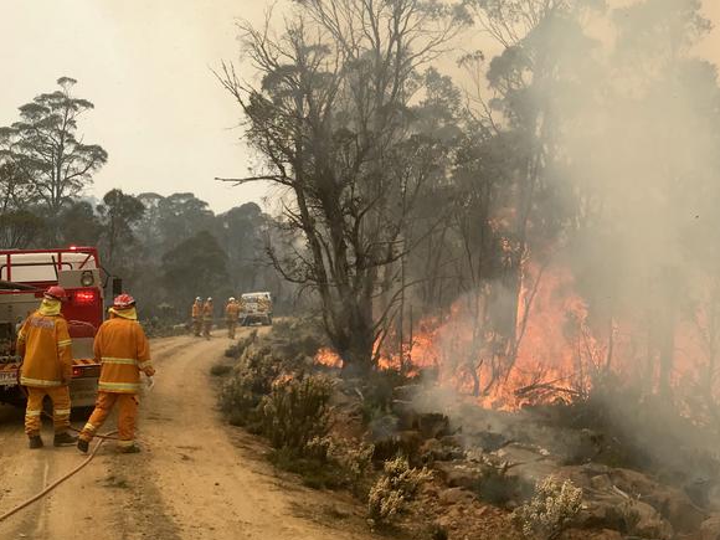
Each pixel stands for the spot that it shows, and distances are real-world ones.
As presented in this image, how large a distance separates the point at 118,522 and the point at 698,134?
20.4 m

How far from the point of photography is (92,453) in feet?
24.3

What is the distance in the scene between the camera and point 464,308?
23877 millimetres

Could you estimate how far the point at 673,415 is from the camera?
1458cm

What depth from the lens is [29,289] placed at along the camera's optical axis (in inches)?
389

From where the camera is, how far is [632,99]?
22369 millimetres

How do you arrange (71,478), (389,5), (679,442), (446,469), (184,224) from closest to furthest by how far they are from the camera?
(71,478) → (446,469) → (679,442) → (389,5) → (184,224)

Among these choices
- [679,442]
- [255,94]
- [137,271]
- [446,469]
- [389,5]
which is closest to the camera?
[446,469]

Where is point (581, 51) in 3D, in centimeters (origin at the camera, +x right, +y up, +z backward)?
(775, 764, -2373)

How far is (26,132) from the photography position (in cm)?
4190

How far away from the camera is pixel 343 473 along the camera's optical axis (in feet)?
27.2

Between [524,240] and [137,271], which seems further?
[137,271]

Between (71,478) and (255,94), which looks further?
(255,94)

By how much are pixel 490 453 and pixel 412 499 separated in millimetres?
2412

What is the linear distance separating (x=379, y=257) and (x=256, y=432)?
311 inches

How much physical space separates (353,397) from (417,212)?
13.2 m

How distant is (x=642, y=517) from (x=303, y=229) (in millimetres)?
10393

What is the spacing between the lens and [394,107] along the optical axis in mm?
19101

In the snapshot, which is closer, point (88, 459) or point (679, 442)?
point (88, 459)

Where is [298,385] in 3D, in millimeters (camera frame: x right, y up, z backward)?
(-986, -1852, -10772)

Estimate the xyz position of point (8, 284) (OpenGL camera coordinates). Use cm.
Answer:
(-521, -22, -996)

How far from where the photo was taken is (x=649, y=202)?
20.6 metres

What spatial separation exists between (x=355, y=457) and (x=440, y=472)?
1.12m
